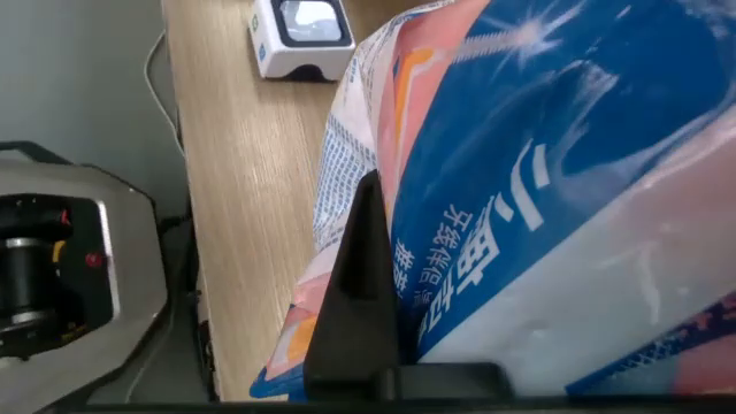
<question>Distance of point (238,184) from the lens?</question>
<answer>0.414 m.</answer>
<question>What is the distance between the camera and point (74,116)?</question>
<answer>1.034 m.</answer>
<question>distance camera point (155,119)</question>
<answer>1.124 m.</answer>
<question>How much is the distance from point (17,62) to point (63,90)?</question>
<answer>0.126 m.</answer>
<question>Please tell me the depth of point (135,183) as seen from the camera.</question>
<answer>1.041 m.</answer>
